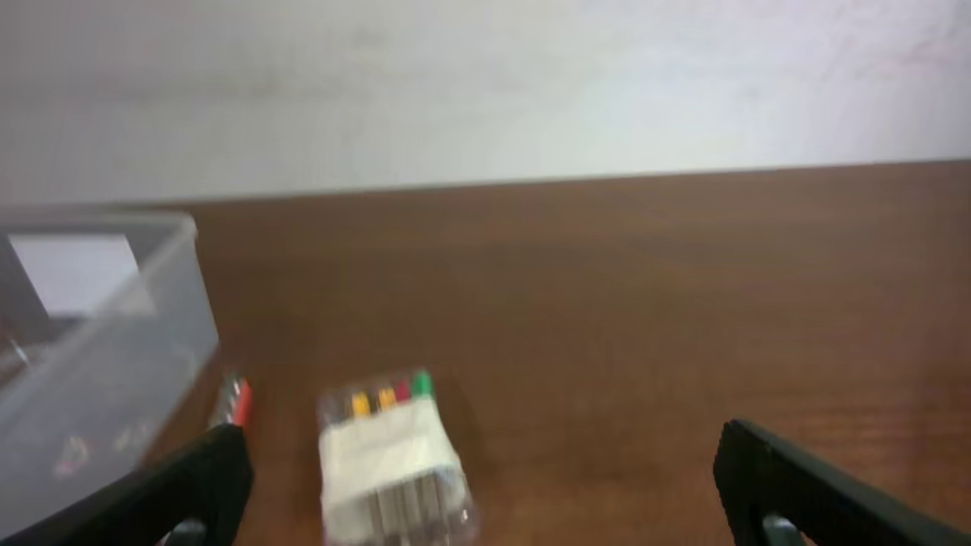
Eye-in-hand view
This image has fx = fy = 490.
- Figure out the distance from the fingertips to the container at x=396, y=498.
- 159 mm.
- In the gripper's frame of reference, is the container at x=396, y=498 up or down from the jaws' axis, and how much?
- Down: 124 mm.
